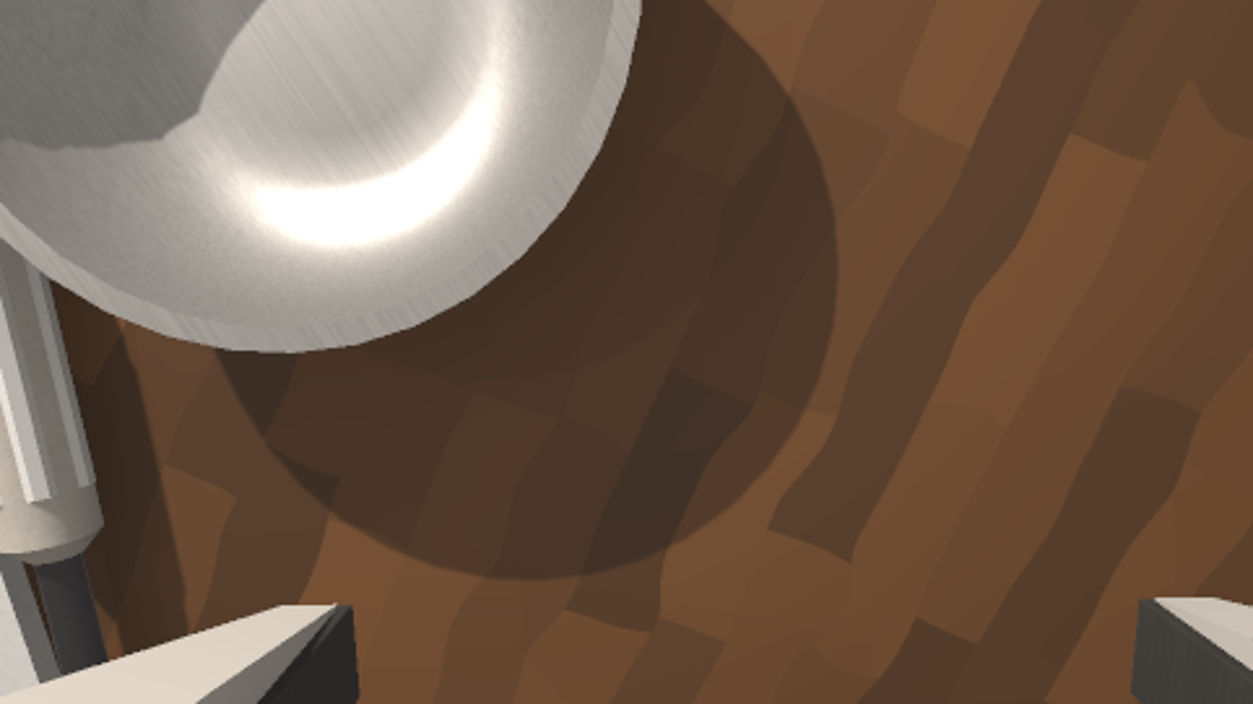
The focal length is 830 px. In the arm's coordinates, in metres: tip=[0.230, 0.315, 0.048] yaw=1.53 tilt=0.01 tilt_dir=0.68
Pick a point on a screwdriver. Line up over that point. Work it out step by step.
Screwdriver: pixel (19, 419)
Spot straight below the gripper: (718, 555)
Error right in the picture ≈ -0.096 m
Error up in the picture ≈ 0.026 m
Picture right, in the arm's axes = (cos(yaw), sin(yaw)) = (cos(1.53), sin(1.53)) = (0.041, 0.999)
Picture up, in the arm's axes = (-sin(yaw), cos(yaw)) = (-0.999, 0.041)
Move = error right * picture right + error up * picture up = -0.096 * (0.041, 0.999) + 0.026 * (-0.999, 0.041) = (-0.030, -0.095) m
Target = tip + move = (0.230, 0.315) + (-0.030, -0.095) = (0.200, 0.220) m
Distance to move = sqrt((-0.030)^2 + (-0.095)^2) = 0.100 m
Lined up already (within 0.02 m)? 0.100 >= 0.02, so no
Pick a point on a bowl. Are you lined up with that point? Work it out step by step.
Bowl: pixel (253, 22)
Spot straight below the gripper: (718, 555)
Error right in the picture ≈ -0.063 m
Error up in the picture ≈ 0.078 m
Picture right, in the arm's axes = (cos(yaw), sin(yaw)) = (cos(1.53), sin(1.53)) = (0.041, 0.999)
Picture up, in the arm's axes = (-sin(yaw), cos(yaw)) = (-0.999, 0.041)
Move = error right * picture right + error up * picture up = -0.063 * (0.041, 0.999) + 0.078 * (-0.999, 0.041) = (-0.081, -0.060) m
Target = tip + move = (0.230, 0.315) + (-0.081, -0.060) = (0.149, 0.255) m
Distance to move = sqrt((-0.081)^2 + (-0.060)^2) = 0.101 m
Lined up (within 0.02 m)? 0.101 >= 0.02, so no
